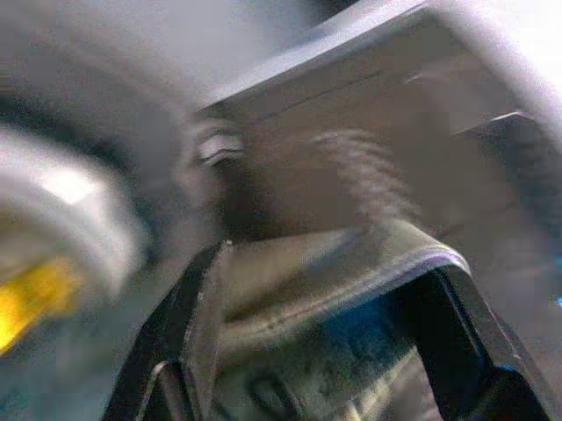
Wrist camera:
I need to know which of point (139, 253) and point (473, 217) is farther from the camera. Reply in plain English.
Point (139, 253) sits farther back.
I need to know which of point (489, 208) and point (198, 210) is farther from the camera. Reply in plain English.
Point (198, 210) sits farther back.
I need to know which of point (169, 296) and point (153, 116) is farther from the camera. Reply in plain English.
Point (153, 116) sits farther back.
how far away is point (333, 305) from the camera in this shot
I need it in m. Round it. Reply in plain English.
Roughly 0.09 m.
